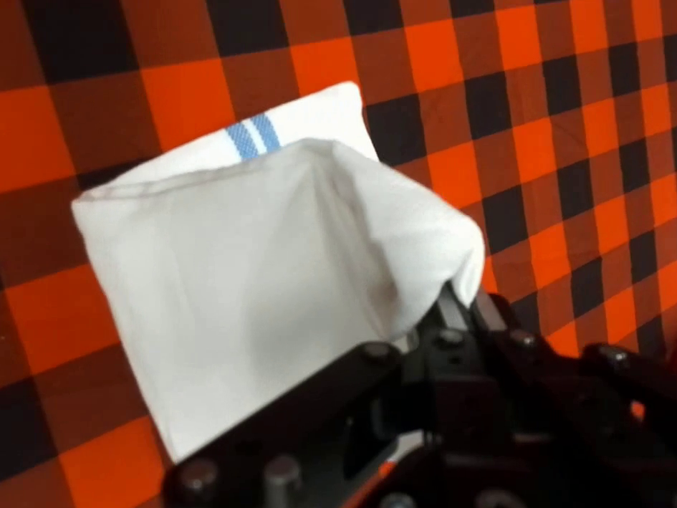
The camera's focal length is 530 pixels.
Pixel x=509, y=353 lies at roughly 0.123 metres from the camera.
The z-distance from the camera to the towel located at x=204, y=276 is 0.248 metres.
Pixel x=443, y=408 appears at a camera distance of 0.096 metres.
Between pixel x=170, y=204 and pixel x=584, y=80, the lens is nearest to pixel x=170, y=204.
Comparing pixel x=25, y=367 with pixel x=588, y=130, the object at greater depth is pixel x=588, y=130.
